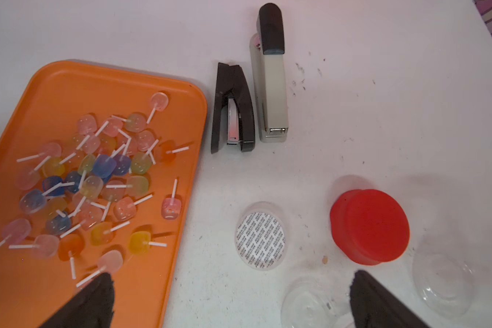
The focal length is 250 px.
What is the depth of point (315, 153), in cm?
29.6
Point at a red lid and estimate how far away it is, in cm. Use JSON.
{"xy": [370, 225], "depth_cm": 24.1}
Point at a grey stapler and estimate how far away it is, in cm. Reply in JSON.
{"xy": [269, 71], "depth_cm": 27.8}
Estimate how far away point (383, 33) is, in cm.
36.4
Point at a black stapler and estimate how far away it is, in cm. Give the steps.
Location: (231, 109)
Edges: (232, 143), (237, 65)
Span in pixels = sqrt((237 - 232)^2 + (143 - 65)^2) = 78 px
Actual span: about 9.4 cm
Distance from the camera = focal length * actual span / span in pixels = 250 * 9.4 / 78 = 30.1 cm
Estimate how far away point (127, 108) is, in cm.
30.4
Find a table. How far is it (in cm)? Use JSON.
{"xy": [389, 79], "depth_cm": 33.7}
